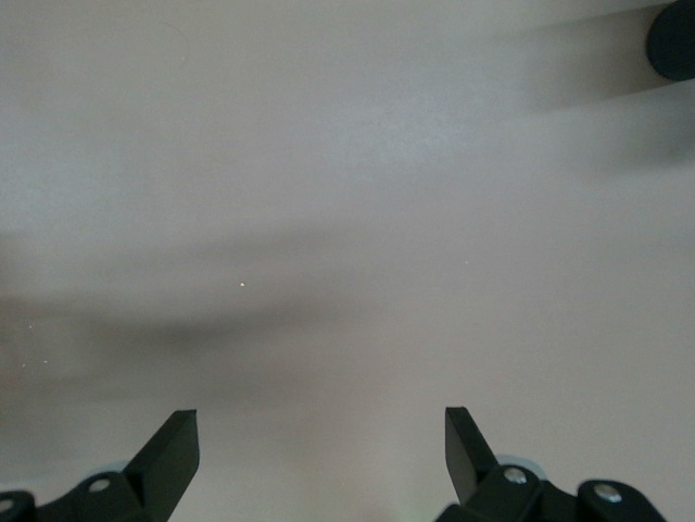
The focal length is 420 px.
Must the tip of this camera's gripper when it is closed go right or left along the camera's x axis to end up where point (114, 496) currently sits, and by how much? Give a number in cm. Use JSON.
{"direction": "left", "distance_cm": 4.5}

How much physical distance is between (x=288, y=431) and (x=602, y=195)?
555mm

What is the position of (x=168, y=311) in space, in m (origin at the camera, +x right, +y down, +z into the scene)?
(-0.255, 0.069, 0.589)

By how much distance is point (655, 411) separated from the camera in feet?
2.05

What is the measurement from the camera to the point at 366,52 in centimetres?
52.4

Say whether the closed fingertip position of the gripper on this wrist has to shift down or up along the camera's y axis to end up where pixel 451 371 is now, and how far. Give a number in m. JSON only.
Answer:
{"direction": "down", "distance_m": 0.098}

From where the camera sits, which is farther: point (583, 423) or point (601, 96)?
point (583, 423)

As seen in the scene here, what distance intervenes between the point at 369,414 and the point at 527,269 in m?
0.31

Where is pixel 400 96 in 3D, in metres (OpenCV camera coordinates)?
(0.064, -0.212, 0.534)

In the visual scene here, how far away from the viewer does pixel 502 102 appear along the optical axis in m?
0.54

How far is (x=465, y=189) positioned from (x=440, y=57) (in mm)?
169

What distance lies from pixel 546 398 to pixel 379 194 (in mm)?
391

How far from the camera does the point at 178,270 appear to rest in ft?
1.89

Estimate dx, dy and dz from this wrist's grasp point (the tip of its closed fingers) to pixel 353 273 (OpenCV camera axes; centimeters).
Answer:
(1.5, -4.5, 41.6)

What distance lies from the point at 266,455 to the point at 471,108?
57.4 centimetres

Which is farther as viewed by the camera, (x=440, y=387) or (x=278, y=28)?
(x=440, y=387)

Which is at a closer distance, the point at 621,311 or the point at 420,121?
the point at 420,121

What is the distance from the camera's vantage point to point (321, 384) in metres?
0.61

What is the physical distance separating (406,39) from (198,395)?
56.4 cm

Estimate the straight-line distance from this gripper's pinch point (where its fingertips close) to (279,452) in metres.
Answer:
0.53

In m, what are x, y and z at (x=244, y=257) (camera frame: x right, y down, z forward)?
(-0.144, -0.007, 0.574)

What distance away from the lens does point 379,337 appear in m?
0.60

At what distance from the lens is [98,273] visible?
0.58m

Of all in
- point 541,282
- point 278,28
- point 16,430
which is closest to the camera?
point 278,28

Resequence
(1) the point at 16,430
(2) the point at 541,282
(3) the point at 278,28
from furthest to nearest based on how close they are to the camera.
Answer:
(1) the point at 16,430 → (2) the point at 541,282 → (3) the point at 278,28

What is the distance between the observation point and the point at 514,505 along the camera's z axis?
9.4 cm

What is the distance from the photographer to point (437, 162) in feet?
1.81
